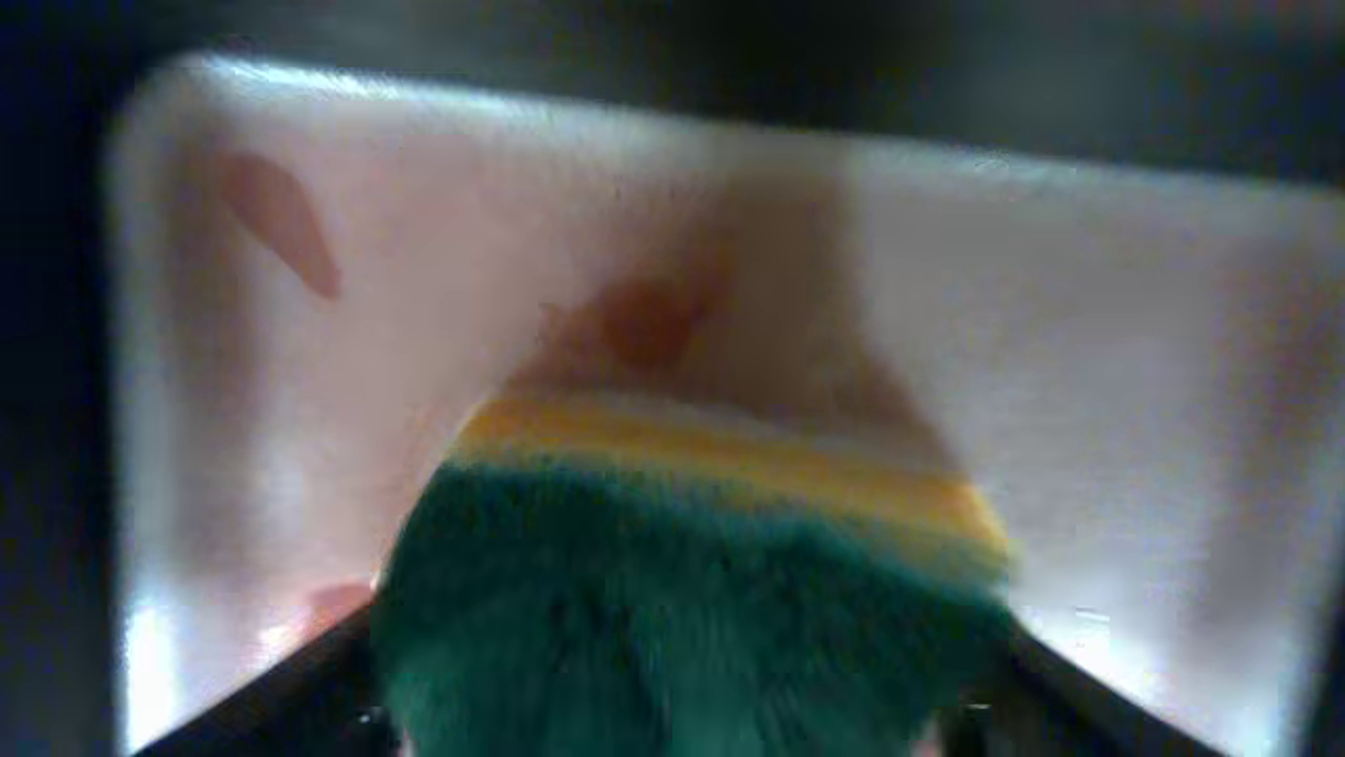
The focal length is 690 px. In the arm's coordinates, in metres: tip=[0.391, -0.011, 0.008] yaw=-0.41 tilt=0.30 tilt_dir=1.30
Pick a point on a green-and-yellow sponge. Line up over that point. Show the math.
Green-and-yellow sponge: pixel (684, 585)
Spot straight below the gripper: (668, 621)
Offset right in the picture ≈ 0.003 m
Offset up in the picture ≈ 0.016 m
Picture right, in the arm's axes = (cos(yaw), sin(yaw)) = (cos(-0.41), sin(-0.41)) = (0.917, -0.399)
Picture up, in the arm's axes = (-sin(yaw), cos(yaw)) = (0.399, 0.917)
Move = offset right * picture right + offset up * picture up = 0.003 * (0.917, -0.399) + 0.016 * (0.399, 0.917) = (0.009, 0.013) m
Target = tip + move = (0.391, -0.011) + (0.009, 0.013) = (0.400, 0.002) m
Distance to move = sqrt(0.009^2 + 0.013^2) = 0.016 m
Already lined up (within 0.02 m)? 0.016 < 0.02, so yes
